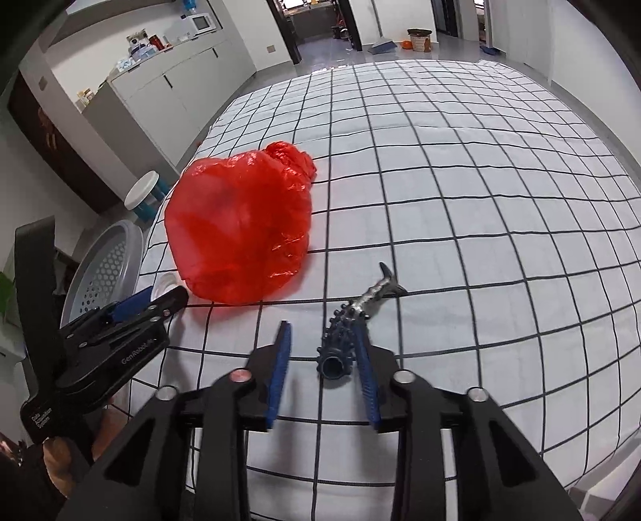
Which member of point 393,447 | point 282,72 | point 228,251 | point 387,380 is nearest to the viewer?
point 387,380

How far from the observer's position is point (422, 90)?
27.3 cm

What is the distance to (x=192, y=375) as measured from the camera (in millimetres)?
159

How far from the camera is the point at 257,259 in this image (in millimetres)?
159

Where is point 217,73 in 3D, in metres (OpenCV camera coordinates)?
(-0.908, -1.739, 1.473)

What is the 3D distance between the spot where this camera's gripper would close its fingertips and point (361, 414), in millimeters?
48

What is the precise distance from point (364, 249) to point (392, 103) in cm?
24.3

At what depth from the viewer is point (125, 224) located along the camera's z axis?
10.64 inches

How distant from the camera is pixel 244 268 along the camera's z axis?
0.519ft

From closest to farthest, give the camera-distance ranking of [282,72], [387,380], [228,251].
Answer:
[387,380], [228,251], [282,72]

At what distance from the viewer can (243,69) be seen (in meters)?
1.87

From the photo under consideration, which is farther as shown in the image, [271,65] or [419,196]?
[271,65]

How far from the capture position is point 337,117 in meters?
0.27

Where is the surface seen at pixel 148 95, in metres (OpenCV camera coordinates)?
(-0.994, -1.017, 0.860)

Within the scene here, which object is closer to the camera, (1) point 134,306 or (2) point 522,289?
(2) point 522,289

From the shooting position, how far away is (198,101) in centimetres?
131.6

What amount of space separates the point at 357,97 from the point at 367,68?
17.5 centimetres

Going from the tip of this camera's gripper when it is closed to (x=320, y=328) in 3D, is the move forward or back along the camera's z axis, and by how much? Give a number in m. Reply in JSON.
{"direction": "forward", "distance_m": 0.024}

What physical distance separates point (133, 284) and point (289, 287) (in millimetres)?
199

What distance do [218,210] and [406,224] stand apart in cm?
13.1

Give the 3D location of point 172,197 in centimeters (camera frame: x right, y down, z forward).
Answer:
(-10.5, -5.4, 14.5)

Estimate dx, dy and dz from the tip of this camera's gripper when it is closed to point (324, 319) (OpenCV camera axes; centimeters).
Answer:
(0.0, -0.8, 2.6)

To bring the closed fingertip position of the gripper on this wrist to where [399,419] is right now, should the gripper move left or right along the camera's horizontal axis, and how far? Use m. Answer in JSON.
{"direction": "right", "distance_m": 0.022}

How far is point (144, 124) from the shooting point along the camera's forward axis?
900 millimetres

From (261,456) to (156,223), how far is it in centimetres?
29.9

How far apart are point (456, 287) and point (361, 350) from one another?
0.09 m

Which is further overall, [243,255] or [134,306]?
[134,306]
